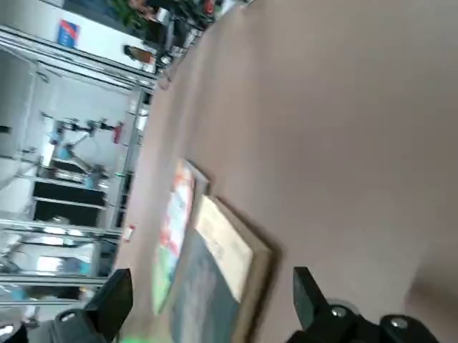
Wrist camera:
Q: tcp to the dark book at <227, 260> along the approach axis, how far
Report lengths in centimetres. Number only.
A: 12.2
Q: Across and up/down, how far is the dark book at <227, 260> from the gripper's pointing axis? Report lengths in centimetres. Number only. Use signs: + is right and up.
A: 0.6, -5.0
